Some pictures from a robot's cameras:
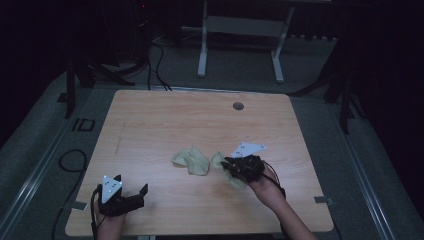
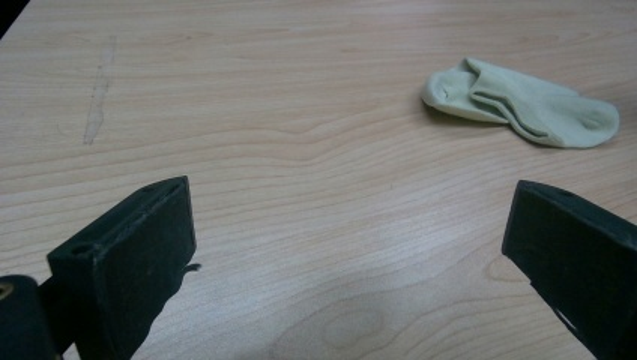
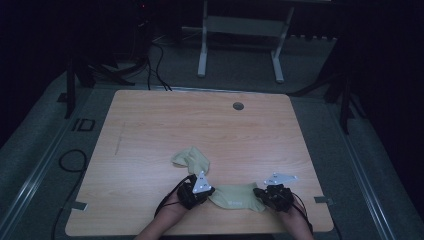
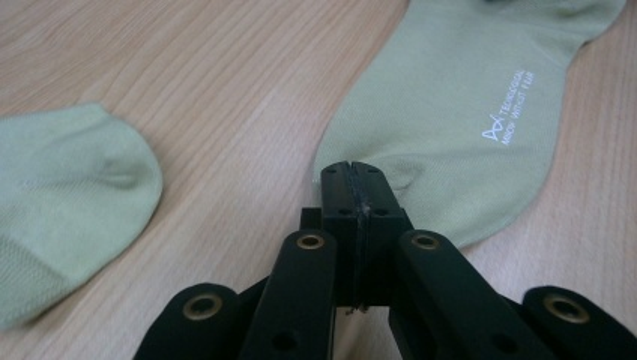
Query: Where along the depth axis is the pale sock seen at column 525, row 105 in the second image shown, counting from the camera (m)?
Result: 0.227 m.
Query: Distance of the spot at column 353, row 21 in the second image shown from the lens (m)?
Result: 0.354 m.
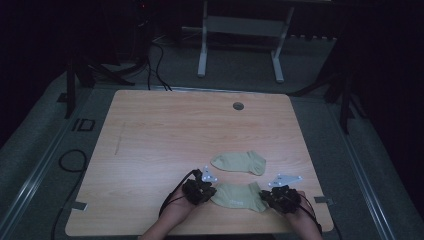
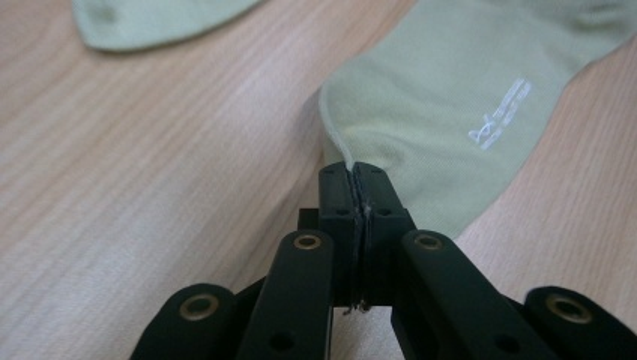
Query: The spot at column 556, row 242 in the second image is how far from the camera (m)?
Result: 0.075 m.
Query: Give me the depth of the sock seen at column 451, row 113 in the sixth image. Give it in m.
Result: 0.133 m.
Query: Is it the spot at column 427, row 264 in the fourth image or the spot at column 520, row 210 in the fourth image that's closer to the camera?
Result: The spot at column 427, row 264 in the fourth image.
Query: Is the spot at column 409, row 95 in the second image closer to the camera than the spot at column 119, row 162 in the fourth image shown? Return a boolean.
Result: False
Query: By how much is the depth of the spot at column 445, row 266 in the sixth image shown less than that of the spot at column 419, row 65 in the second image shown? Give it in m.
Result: 0.222 m.
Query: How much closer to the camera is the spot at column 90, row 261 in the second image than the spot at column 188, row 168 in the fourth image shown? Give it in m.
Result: 0.072 m.
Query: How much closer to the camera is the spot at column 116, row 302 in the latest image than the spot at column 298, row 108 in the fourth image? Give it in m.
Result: 0.037 m.
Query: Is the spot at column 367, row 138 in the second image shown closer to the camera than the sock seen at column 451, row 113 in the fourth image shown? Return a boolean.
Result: False
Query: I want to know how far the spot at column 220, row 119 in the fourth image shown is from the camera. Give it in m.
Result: 0.137 m.
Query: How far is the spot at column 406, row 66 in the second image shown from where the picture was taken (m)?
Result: 0.283 m.
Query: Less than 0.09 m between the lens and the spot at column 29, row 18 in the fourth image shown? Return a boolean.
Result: False
